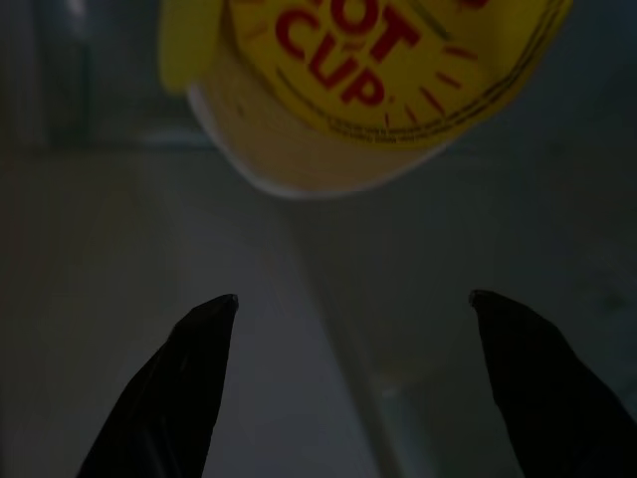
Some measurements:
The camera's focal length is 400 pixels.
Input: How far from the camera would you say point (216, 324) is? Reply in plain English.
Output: 3.7 inches.
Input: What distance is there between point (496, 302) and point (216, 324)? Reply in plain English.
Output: The distance is about 2.7 inches.
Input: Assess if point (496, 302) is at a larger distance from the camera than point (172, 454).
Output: Yes.
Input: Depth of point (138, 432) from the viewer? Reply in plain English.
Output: Estimated at 2.5 inches.
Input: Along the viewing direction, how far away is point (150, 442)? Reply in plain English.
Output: Roughly 2.6 inches.
